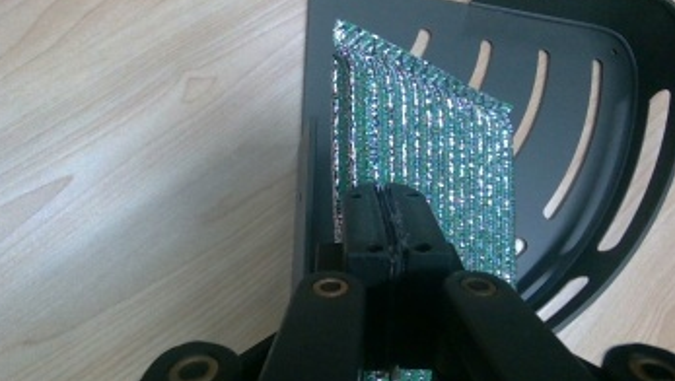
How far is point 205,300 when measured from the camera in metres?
0.200

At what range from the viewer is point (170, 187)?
8.12 inches

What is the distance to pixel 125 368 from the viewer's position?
187 mm

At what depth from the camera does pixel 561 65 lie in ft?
0.885

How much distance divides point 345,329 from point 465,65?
228 millimetres

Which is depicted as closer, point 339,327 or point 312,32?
point 339,327

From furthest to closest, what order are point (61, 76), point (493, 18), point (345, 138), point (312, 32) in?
1. point (493, 18)
2. point (312, 32)
3. point (61, 76)
4. point (345, 138)

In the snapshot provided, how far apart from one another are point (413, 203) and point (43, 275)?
0.570 feet

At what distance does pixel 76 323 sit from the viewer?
186 millimetres

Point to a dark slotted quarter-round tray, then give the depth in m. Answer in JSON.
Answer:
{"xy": [600, 119], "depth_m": 0.269}

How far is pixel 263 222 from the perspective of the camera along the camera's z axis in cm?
21.2

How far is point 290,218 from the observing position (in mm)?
216

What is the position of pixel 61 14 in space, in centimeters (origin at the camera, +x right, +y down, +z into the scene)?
(-13.6, -8.7, 21.2)

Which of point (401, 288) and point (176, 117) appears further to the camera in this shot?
point (176, 117)

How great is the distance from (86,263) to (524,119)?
0.817 ft

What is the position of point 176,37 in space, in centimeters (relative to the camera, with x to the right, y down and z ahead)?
(-8.3, -7.9, 22.2)

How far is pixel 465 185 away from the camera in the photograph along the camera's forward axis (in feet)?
0.549

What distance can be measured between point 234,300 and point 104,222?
71 millimetres
